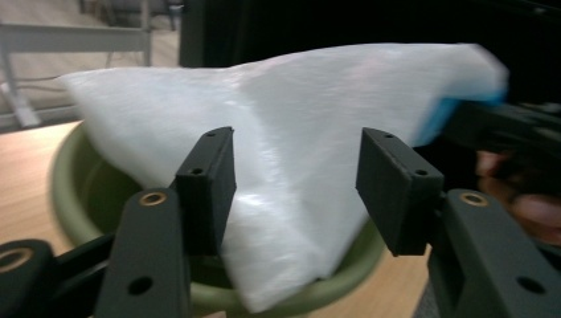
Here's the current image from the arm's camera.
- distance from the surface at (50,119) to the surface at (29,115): 8.8cm
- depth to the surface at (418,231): 8.3cm
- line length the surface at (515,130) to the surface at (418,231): 11.2cm
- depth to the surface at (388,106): 17.8cm
